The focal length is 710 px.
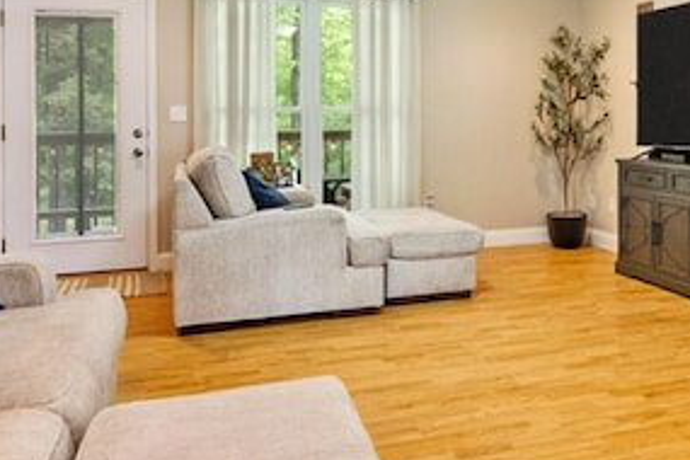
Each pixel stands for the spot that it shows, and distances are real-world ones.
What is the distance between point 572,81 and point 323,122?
224 centimetres

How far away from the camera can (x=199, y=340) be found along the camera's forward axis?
4.05 meters

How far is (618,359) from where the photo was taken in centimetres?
335

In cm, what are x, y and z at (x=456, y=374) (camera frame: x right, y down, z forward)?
(52, 63, 331)

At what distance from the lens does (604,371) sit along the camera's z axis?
10.5 feet

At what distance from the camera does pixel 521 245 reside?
244 inches

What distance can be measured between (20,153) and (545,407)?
13.9 ft

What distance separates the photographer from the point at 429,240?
443cm

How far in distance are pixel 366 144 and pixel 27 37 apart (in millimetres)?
2560

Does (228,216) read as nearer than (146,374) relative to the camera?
No

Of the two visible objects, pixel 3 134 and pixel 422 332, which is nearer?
pixel 422 332

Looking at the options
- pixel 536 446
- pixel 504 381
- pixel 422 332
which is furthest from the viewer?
pixel 422 332

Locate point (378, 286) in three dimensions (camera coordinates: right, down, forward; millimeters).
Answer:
(227, 317, 4335)

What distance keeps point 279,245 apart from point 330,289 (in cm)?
39

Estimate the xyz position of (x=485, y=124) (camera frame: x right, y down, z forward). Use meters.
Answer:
(1.24, -0.92, 6.08)

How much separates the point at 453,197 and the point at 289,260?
2.34 m

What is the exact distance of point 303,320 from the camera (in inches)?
170

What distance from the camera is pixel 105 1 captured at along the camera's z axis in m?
5.40

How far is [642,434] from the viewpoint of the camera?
2596 millimetres

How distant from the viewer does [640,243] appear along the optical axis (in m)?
4.74

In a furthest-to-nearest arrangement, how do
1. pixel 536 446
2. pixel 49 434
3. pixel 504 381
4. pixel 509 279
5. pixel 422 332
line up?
pixel 509 279 → pixel 422 332 → pixel 504 381 → pixel 536 446 → pixel 49 434

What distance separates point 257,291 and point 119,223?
6.43 feet

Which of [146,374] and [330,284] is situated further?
[330,284]
